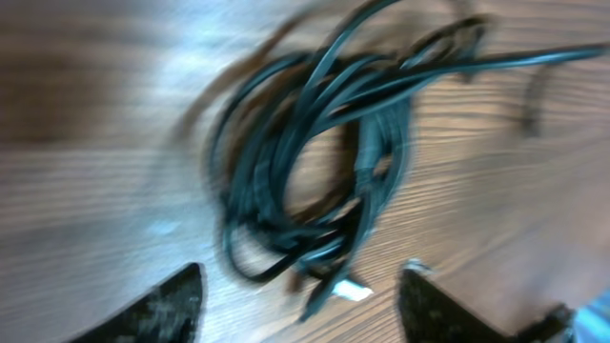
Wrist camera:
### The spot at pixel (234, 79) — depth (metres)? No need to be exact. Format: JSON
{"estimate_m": 0.13}

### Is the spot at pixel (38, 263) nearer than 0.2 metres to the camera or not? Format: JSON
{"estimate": true}

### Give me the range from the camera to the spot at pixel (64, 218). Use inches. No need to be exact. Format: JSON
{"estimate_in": 5}

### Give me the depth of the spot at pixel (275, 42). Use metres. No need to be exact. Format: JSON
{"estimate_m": 0.13}

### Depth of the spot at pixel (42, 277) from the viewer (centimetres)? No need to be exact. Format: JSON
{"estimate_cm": 12}

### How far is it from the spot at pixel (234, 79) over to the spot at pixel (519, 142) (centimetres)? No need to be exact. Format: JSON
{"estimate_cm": 24}

